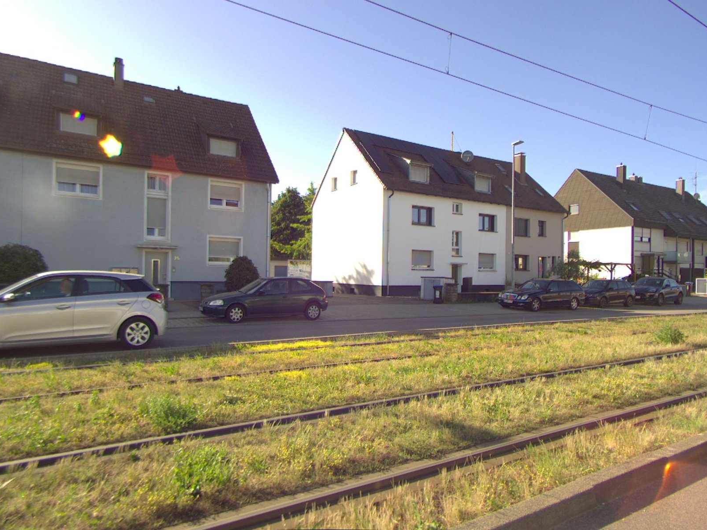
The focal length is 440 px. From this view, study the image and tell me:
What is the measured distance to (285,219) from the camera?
2024 inches

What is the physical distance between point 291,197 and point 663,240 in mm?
40831

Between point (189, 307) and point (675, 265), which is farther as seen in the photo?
point (675, 265)

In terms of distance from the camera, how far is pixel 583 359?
7.69m

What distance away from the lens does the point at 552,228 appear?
37108 mm

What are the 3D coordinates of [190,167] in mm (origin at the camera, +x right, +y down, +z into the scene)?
(-8020, -4592, 21040)

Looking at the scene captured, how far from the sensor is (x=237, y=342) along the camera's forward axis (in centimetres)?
926

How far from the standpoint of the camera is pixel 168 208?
67.9 ft

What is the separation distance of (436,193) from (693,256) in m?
38.6

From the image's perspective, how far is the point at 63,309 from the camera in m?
7.44

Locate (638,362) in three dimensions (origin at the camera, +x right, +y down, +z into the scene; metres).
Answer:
(4.80, 1.59, 7.61)

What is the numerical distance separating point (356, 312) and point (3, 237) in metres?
14.8

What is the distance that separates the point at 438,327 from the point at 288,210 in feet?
136

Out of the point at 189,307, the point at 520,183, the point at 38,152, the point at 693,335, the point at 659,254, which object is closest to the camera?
the point at 189,307

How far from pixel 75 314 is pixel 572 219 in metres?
50.0

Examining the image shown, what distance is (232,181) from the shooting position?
73.5 ft

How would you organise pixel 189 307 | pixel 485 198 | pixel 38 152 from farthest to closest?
pixel 485 198, pixel 38 152, pixel 189 307

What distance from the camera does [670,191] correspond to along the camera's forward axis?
5694 centimetres

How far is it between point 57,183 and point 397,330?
16.7 metres

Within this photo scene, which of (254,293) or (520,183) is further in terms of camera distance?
(520,183)

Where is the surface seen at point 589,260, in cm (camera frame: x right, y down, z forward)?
(2052, -39, 3908)

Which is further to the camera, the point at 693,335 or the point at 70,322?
the point at 693,335

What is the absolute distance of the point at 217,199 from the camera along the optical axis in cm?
2656
